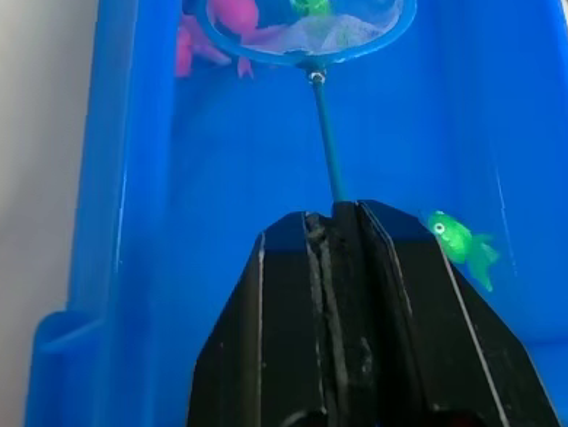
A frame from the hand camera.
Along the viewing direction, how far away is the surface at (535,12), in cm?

~24.0cm.

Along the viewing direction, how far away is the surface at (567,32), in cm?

~23.3cm.

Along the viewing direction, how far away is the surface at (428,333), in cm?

~6.1cm.

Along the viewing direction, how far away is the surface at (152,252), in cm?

~11.6cm.

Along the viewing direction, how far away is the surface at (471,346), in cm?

~6.1cm.

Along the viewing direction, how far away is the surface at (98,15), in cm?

~19.7cm.

